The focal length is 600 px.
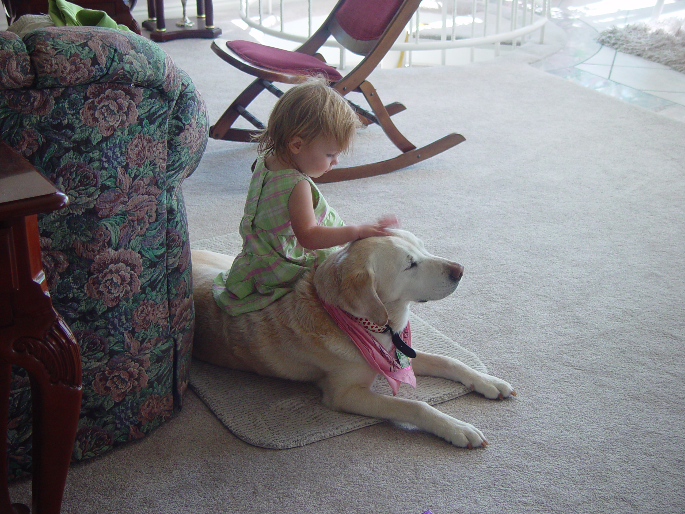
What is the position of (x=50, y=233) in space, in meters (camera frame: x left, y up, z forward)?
(0.54, 0.04, 1.12)

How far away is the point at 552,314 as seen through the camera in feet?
6.12

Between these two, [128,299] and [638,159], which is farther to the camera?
[638,159]

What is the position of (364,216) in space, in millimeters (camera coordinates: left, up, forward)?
(-89, 163, 2426)

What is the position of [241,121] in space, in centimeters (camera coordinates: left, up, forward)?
(57, 76, 338)

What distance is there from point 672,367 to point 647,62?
11.8 ft

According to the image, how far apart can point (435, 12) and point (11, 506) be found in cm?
589

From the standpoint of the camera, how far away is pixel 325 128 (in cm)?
151

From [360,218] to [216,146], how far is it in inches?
43.6

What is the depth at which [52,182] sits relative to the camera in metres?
1.09

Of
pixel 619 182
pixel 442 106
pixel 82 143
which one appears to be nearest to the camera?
pixel 82 143

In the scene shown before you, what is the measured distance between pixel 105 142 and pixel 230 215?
1.34 metres

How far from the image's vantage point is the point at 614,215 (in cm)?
247

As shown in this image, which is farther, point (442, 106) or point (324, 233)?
point (442, 106)

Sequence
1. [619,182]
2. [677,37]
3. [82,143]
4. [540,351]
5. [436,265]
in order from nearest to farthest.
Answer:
[82,143] < [436,265] < [540,351] < [619,182] < [677,37]

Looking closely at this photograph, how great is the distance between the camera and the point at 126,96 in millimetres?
1129

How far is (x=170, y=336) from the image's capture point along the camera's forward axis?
1.37m

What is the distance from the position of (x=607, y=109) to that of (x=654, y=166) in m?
0.83

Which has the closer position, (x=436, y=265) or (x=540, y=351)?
(x=436, y=265)

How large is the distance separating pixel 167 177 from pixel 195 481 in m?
0.65

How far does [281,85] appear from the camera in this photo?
3.82 m

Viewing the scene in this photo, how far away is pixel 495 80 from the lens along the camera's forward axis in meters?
4.07

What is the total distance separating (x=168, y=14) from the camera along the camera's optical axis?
537cm
